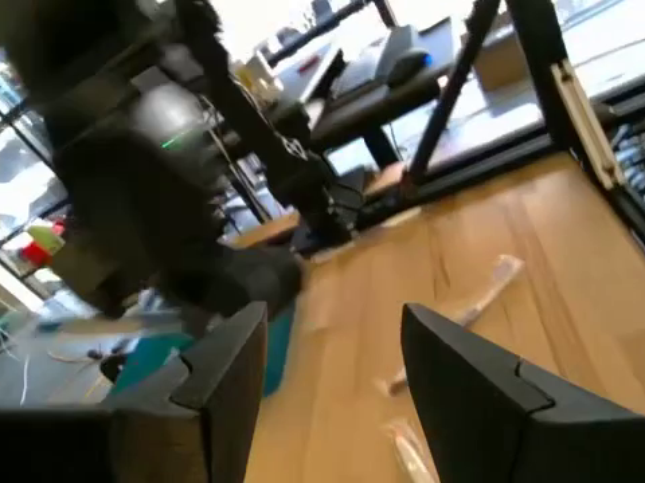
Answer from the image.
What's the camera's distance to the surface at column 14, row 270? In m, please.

~4.069 m.

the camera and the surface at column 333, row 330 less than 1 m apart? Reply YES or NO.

YES.

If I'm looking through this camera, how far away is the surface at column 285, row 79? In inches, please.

~47.8 in.

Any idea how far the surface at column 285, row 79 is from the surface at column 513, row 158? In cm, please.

~79.1 cm.

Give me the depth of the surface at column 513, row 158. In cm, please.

~60.0 cm.

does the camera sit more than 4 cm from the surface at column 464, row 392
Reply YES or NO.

YES.

